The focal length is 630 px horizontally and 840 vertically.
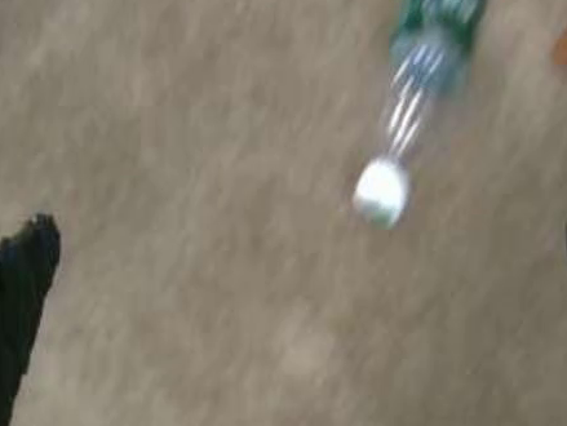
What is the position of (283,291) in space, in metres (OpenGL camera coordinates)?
(0.000, -0.040, -0.426)

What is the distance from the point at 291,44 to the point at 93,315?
21.0 centimetres

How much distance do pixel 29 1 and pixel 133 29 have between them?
0.083 meters

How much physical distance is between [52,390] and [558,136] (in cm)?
38.2

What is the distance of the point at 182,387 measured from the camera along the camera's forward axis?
1.325ft

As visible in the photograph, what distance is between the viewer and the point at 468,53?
447mm

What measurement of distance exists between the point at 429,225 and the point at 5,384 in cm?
37.6

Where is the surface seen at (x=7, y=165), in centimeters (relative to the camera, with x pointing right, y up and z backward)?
(-19.7, 2.5, -44.5)

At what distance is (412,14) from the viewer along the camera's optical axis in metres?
0.443

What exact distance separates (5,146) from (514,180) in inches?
14.44

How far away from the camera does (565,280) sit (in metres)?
0.439

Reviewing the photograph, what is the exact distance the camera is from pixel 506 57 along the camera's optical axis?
492 millimetres

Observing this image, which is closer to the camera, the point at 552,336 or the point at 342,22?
the point at 552,336

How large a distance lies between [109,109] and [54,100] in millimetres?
41

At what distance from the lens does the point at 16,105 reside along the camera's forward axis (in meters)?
0.459

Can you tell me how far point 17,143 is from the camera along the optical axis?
1.477ft

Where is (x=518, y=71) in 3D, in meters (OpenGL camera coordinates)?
(0.179, 0.080, -0.488)

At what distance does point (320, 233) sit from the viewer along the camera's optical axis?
1.447 ft

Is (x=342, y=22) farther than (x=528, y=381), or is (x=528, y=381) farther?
(x=342, y=22)

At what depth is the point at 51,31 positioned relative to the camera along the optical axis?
47.9 cm
